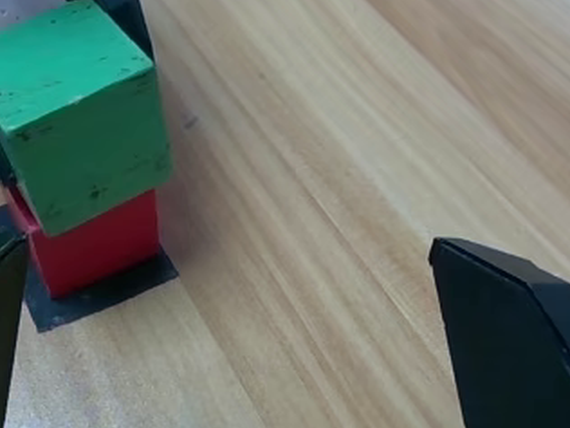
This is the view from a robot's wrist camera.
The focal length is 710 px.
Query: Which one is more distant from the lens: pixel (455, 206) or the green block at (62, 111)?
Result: pixel (455, 206)
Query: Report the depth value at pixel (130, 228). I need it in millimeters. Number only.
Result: 218
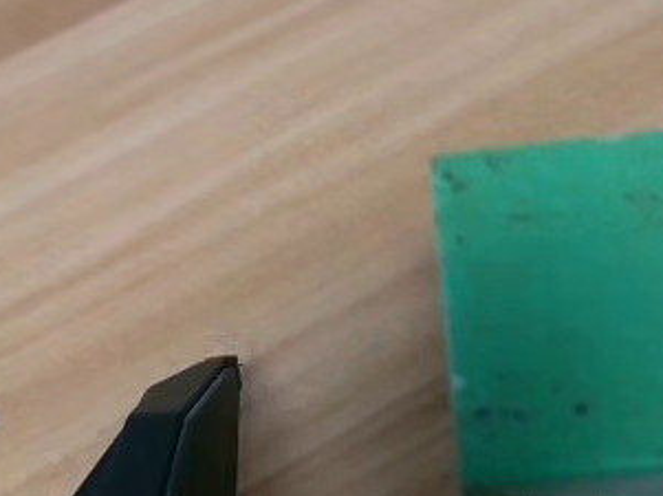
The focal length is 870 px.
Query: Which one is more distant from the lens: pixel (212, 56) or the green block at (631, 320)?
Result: pixel (212, 56)
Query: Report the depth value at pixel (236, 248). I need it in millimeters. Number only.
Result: 149
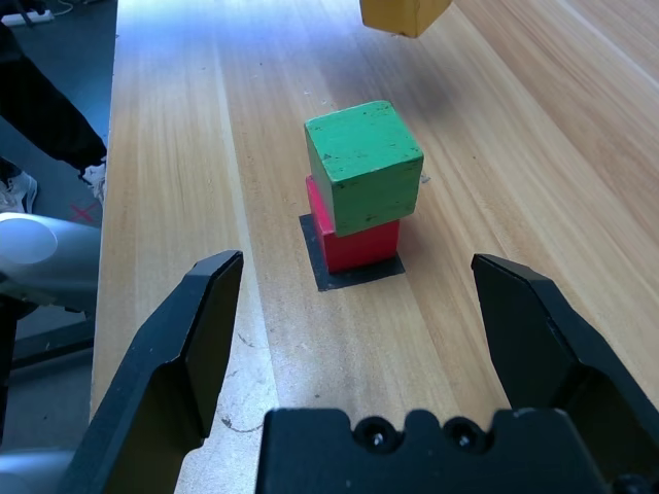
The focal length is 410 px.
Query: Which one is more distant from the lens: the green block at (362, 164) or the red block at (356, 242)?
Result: red block
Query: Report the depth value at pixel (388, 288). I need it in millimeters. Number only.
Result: 222
